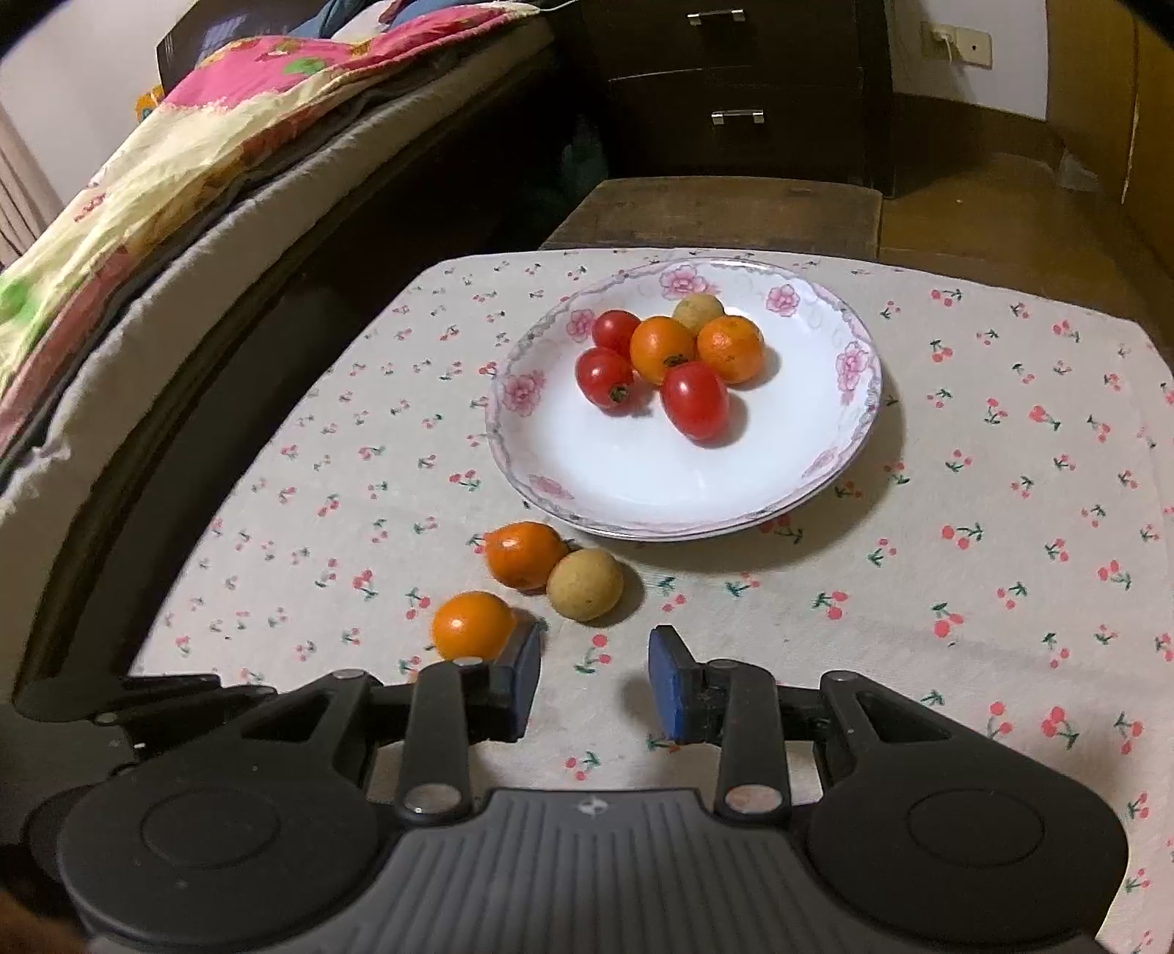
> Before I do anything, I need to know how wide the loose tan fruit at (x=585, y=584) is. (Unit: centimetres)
2.9 cm
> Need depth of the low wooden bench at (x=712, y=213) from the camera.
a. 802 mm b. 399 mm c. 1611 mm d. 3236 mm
b
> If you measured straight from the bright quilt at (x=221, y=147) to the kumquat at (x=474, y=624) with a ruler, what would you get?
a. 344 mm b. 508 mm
b
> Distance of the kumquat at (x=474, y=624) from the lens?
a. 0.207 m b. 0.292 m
a
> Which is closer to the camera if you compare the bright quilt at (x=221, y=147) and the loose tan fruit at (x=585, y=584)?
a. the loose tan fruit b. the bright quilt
a
